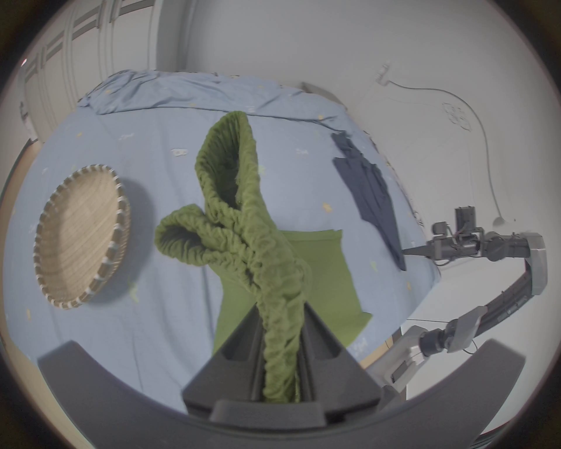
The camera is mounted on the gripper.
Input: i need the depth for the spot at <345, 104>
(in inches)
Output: About 45.9 inches.
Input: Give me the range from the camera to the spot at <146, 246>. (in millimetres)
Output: About 231 millimetres.
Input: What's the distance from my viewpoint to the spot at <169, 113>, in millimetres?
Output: About 395 millimetres.
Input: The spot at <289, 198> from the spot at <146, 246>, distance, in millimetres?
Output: About 355 millimetres.
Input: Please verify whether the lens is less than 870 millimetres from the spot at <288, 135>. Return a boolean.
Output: True
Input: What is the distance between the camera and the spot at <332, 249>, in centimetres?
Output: About 37.4 centimetres.
